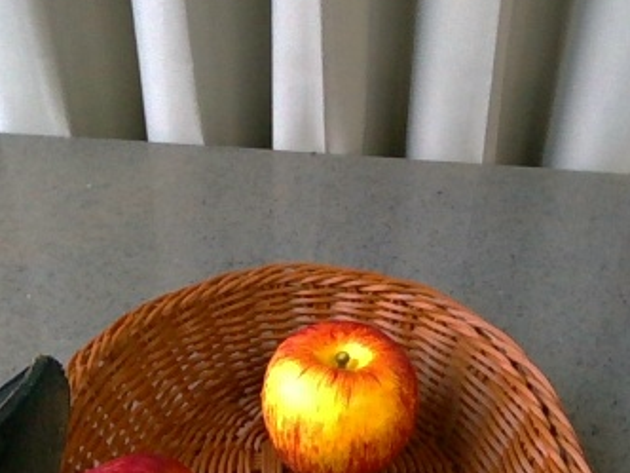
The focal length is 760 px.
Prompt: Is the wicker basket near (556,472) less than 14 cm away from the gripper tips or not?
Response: no

